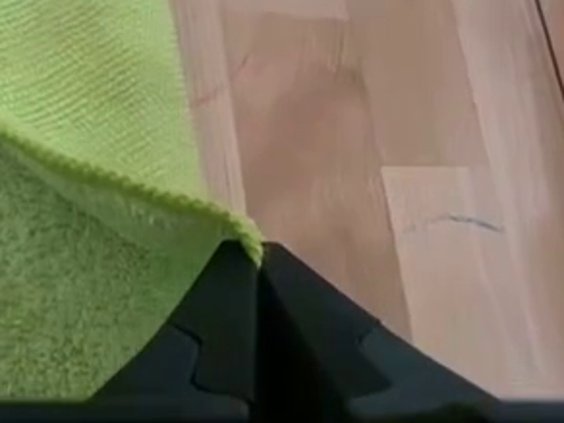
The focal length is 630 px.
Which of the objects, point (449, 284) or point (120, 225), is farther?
point (449, 284)

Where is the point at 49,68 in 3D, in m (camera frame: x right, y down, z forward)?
(-0.056, -0.034, 0.144)

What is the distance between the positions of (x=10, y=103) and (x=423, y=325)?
12.8 centimetres

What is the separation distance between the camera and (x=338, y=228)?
181 millimetres

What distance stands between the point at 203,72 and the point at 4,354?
0.291ft

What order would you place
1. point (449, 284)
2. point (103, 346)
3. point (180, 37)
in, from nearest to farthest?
point (103, 346)
point (180, 37)
point (449, 284)

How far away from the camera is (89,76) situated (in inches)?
5.90

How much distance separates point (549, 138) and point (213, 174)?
0.135 m

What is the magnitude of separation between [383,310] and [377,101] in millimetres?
64

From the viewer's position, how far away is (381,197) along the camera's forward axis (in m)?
0.192

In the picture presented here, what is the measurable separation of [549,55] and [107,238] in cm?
18.9

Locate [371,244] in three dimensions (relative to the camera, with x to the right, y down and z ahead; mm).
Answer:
(25, 9, 186)

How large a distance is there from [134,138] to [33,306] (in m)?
0.047

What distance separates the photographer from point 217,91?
171mm

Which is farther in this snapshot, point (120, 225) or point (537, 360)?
point (537, 360)

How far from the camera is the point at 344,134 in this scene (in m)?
0.190

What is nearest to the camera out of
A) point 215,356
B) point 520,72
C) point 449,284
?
point 215,356

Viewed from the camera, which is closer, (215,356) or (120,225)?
(215,356)

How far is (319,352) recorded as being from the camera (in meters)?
0.070

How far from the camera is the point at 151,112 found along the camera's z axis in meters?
0.156

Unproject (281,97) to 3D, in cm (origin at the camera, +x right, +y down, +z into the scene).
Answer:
(-0.1, -3.3, 18.2)

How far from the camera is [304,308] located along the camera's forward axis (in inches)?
3.21

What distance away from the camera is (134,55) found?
158mm
